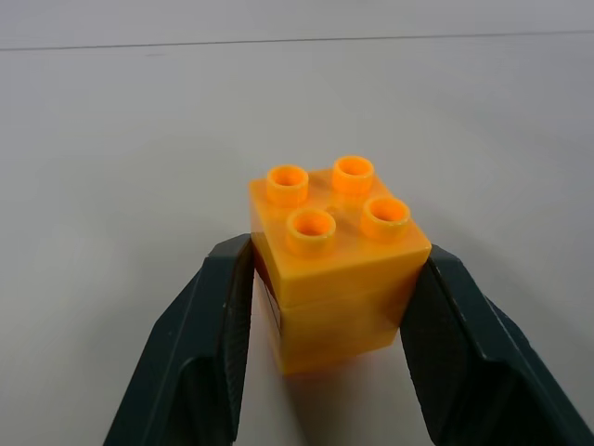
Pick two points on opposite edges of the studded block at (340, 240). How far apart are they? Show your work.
Actual span: about 4.7 cm
Opposite edges: (326, 169), (364, 352)
Apparent span = sqrt((364 - 326)^2 + (352 - 169)^2) = 187 px
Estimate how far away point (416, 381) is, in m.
0.079
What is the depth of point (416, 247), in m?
0.073
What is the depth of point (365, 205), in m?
0.077
